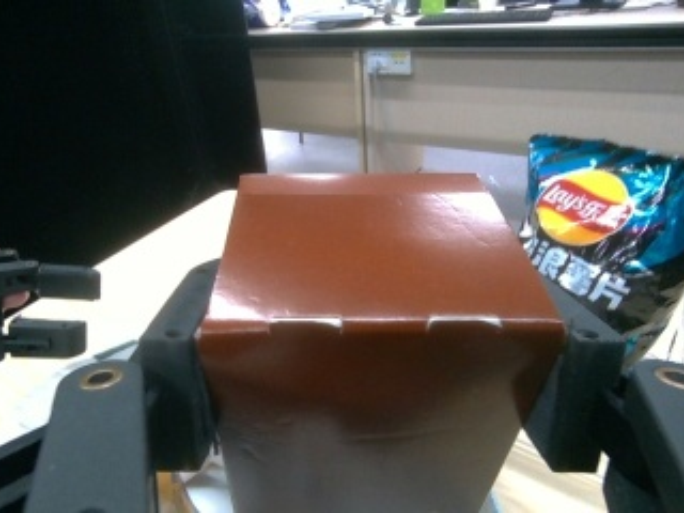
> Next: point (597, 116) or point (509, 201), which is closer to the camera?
Point (597, 116)
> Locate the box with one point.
(377, 321)
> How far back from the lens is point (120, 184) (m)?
Approximately 1.45m
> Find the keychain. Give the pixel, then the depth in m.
No keychain in view
